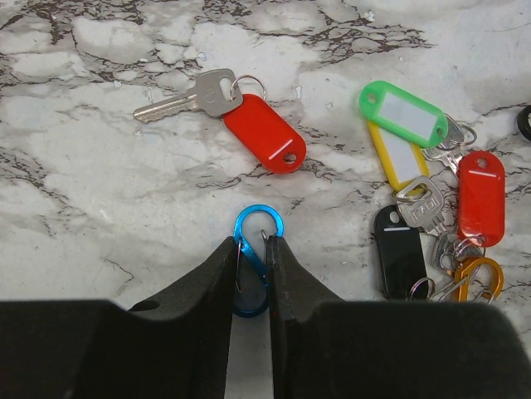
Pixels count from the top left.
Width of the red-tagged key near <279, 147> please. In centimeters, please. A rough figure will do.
2 centimeters wide.
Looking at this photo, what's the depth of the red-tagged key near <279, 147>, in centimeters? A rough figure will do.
It's about 15 centimeters away.
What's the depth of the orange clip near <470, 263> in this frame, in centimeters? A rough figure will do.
That's 15 centimeters.
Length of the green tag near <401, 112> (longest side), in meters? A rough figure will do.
0.05 meters end to end.
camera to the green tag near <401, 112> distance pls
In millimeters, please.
It's roughly 162 millimeters from the lens.
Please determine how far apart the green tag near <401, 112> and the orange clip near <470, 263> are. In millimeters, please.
About 80 millimeters apart.
